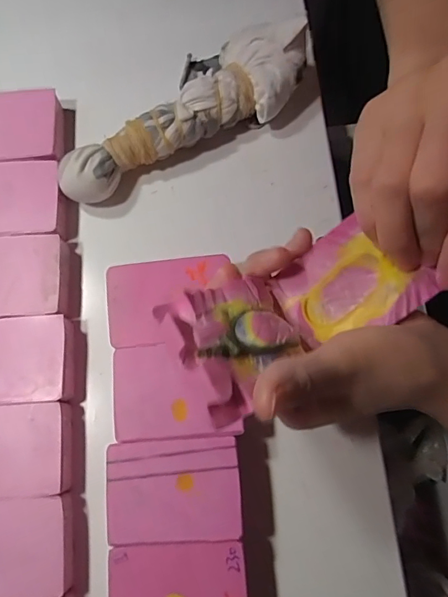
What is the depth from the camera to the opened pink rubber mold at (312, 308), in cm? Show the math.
Opposite edges: (204, 398), (432, 273)
True size across the line of sight: about 11.5 cm
Size in the image = sqrt((432 - 204)^2 + (398 - 273)^2) = 260 px
Focal length: about 440 px
Depth = focal length * true size / size in the image = 440 * 11.5 / 260 = 19.5 cm
